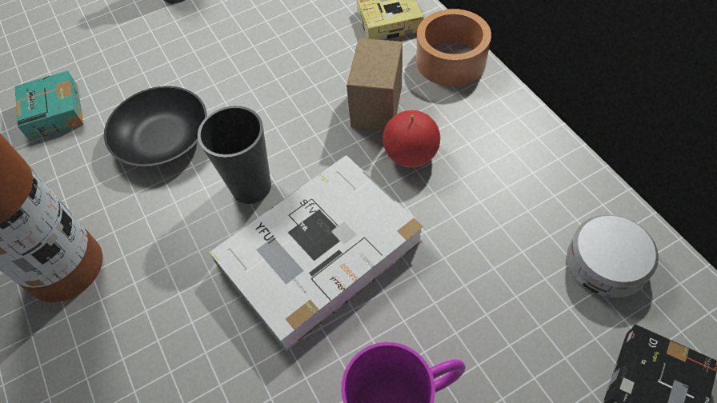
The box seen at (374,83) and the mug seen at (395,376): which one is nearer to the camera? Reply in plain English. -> The mug is closest.
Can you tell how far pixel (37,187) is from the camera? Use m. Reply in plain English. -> Pixel (37,187) sits about 0.555 m away.
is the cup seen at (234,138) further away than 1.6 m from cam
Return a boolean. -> false
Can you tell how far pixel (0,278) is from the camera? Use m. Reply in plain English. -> It's roughly 0.672 m from the lens.
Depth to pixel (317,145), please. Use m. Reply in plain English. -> About 0.750 m from the camera.
